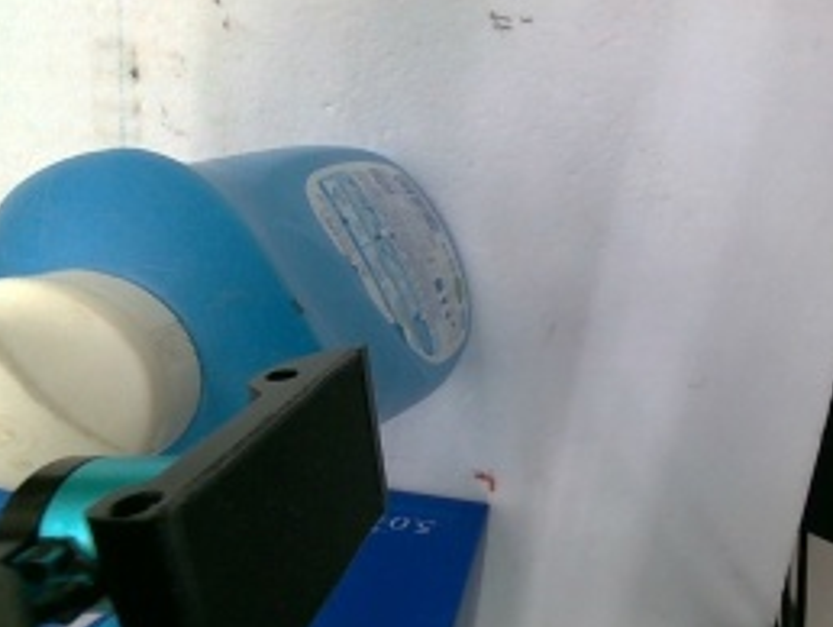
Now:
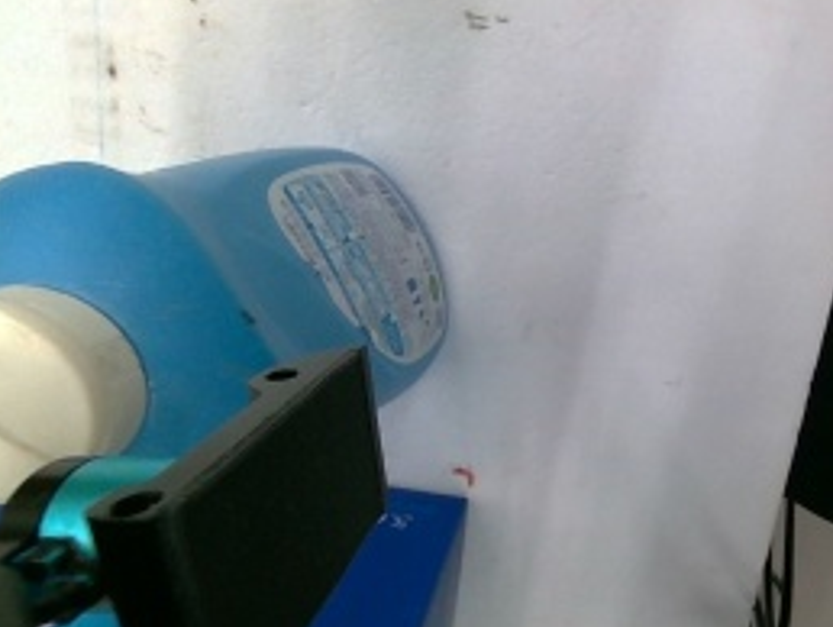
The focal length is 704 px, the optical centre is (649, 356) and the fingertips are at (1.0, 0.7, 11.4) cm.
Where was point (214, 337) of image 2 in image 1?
[266, 327]
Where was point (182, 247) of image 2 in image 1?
[233, 235]
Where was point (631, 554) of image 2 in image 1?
[651, 561]
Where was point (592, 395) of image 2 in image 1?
[614, 399]
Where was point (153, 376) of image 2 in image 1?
[208, 364]
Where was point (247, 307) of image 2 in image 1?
[297, 297]
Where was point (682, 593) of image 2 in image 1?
[700, 600]
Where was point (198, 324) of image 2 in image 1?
[251, 313]
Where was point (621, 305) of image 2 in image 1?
[643, 306]
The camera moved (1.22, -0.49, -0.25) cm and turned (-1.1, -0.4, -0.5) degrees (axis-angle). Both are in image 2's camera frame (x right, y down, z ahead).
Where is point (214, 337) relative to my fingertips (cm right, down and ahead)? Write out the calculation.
Same point in image 1: (266, 327)
Lens distortion: small
With the camera's turn undone = (266, 327) rotated by (1.1, 0.4, 0.5) degrees = (272, 310)
Disparity in x = 272 - 214 = 58 px
Pixels from centre = 272 - 649 = -377 px
Depth = (focal length * move right - pixels from centre * move ahead) / disparity = (704 * 1.22 - (-377) * (-0.25)) / 58 = (858.88 - 94.25) / 58 = 764.63 / 58 = 13.2 cm
Right of the camera = (x - centre x) * depth / focal length = (214 - 649) * 13.2 / 704 = -8.2 cm
Down from the camera = (y - centre y) * depth / focal length = (337 - 356) * 13.2 / 704 = -0.4 cm
Offset = (right, down, depth) - fingertips = (-8.2, -0.4, 13.2) - (1.0, 0.7, 11.4) = (-9.2, -1.1, 1.8) cm
Between the fingers? no
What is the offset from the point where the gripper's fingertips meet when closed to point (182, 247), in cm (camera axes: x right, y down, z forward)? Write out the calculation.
Same point in image 1: (233, 235)
Lens distortion: small
With the camera's turn undone = (233, 235) rotated by (1.1, 0.4, 0.5) degrees = (239, 218)
Disparity in x = 239 - 182 = 57 px
Pixels from centre = 239 - 649 = -410 px
Depth = (focal length * move right - pixels from centre * move ahead) / disparity = (704 * 1.22 - (-410) * (-0.25)) / 57 = (858.88 - 102.5) / 57 = 756.38 / 57 = 13.3 cm
Right of the camera = (x - centre x) * depth / focal length = (182 - 649) * 13.3 / 704 = -8.8 cm
Down from the camera = (y - centre y) * depth / focal length = (247 - 356) * 13.3 / 704 = -2.1 cm
Offset = (right, down, depth) - fingertips = (-8.8, -2.1, 13.3) - (1.0, 0.7, 11.4) = (-9.8, -2.8, 1.9) cm
Between the fingers? no
